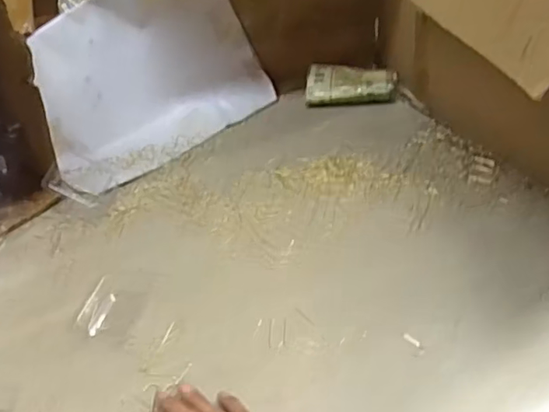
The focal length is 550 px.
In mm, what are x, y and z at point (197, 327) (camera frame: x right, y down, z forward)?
(-81, 127, 571)

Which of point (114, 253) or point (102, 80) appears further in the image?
point (102, 80)

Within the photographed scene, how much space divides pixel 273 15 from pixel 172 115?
248 millimetres

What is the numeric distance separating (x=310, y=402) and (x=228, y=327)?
0.386 feet

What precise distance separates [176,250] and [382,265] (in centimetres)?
25.2

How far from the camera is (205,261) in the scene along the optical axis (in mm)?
651

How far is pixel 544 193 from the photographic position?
68.1 centimetres

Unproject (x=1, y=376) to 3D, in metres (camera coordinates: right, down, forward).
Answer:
(-0.277, 0.173, 0.557)

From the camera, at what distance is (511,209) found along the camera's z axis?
65.9 centimetres

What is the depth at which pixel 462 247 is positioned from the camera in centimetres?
61.3

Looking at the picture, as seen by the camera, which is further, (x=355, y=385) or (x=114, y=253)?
(x=114, y=253)

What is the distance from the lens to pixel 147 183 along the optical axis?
81.6 centimetres

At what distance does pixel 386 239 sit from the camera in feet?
2.130

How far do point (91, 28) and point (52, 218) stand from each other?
34.2cm

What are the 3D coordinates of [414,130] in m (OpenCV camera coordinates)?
(0.213, -0.116, 0.837)

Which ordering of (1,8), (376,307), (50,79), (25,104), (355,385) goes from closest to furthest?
(355,385)
(376,307)
(1,8)
(25,104)
(50,79)

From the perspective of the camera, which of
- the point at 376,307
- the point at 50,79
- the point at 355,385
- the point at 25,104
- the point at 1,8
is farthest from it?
the point at 50,79

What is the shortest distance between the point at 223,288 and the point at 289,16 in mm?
548

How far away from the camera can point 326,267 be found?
624mm

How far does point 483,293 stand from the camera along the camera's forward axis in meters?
0.561

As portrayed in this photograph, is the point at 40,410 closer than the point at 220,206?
Yes

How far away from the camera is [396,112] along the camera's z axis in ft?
2.934

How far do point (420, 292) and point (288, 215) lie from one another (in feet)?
0.679
